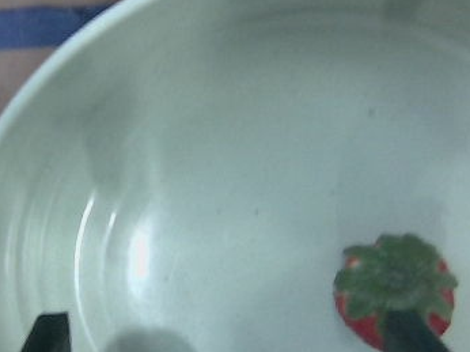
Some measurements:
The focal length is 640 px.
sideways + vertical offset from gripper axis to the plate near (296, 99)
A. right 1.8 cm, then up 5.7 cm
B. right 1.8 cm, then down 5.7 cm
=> A
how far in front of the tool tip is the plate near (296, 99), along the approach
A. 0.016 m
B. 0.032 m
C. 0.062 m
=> A
